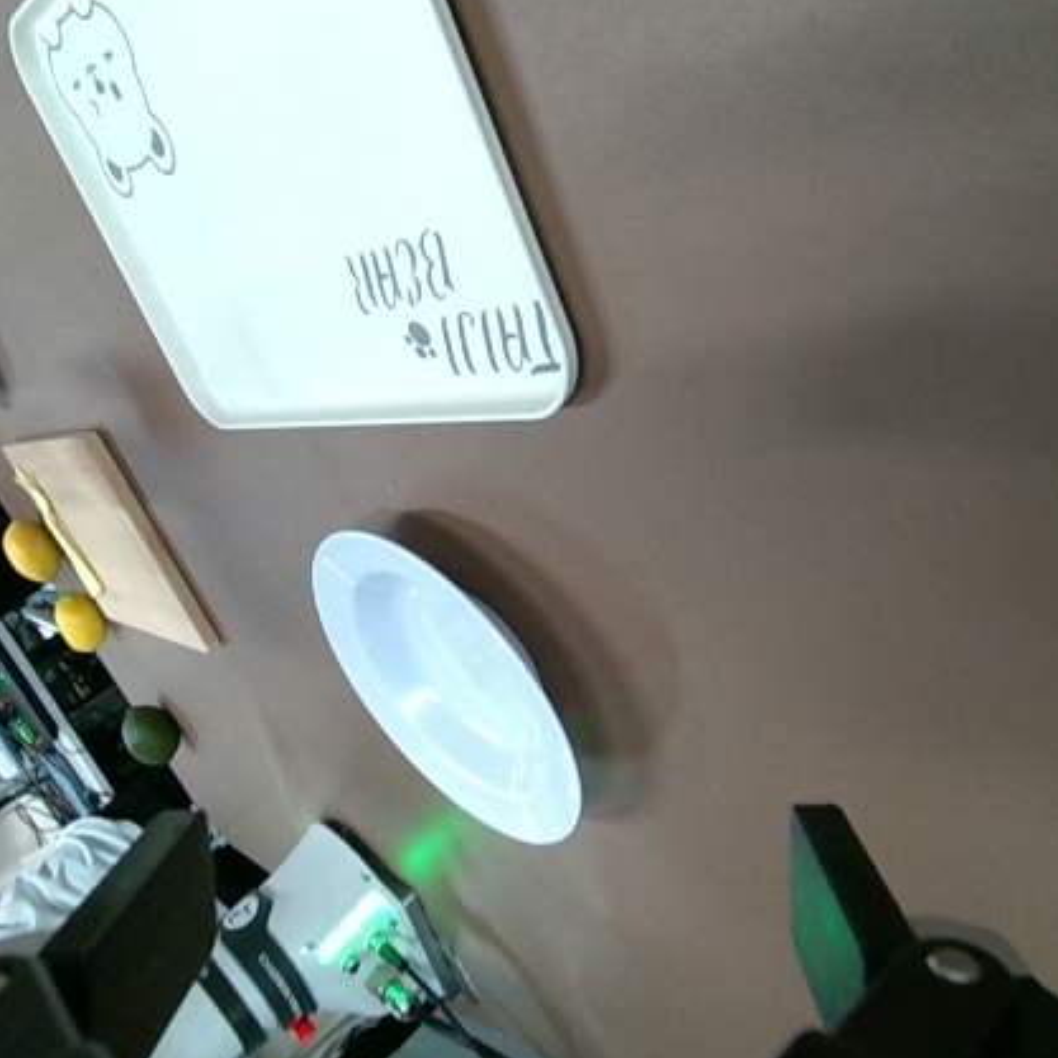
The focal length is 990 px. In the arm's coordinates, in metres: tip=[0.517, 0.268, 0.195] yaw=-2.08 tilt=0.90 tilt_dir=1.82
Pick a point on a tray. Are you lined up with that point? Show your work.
Tray: pixel (239, 52)
Spot straight below the gripper: (992, 348)
Gap right in the image ~ -0.349 m
Gap up in the image ~ 0.016 m
Image right, in the arm's axes = (cos(yaw), sin(yaw)) = (cos(-2.08), sin(-2.08)) = (-0.487, -0.873)
Image up, in the arm's axes = (-sin(yaw), cos(yaw)) = (0.873, -0.487)
Move = gap right * image right + gap up * image up = -0.349 * (-0.487, -0.873) + 0.016 * (0.873, -0.487) = (0.184, 0.297) m
Target = tip + move = (0.517, 0.268) + (0.184, 0.297) = (0.701, 0.565) m
Length of the move = sqrt(0.184**2 + 0.297**2) = 0.349 m
Lined up (within 0.02 m)? 0.349 >= 0.02, so no
